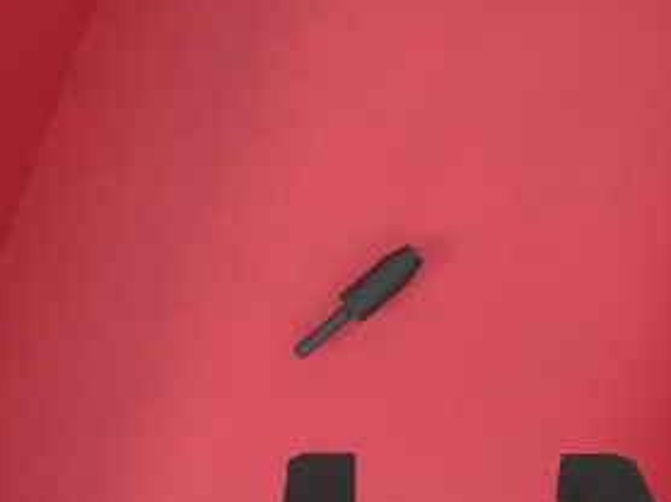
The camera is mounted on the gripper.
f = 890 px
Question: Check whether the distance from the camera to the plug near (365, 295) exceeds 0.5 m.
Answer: No

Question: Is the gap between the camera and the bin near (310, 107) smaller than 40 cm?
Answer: Yes

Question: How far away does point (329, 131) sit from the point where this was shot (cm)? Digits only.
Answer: 24.1

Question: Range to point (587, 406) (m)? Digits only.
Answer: 0.234

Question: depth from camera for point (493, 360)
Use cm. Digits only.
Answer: 23.6

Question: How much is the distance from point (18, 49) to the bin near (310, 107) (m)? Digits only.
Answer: 0.076

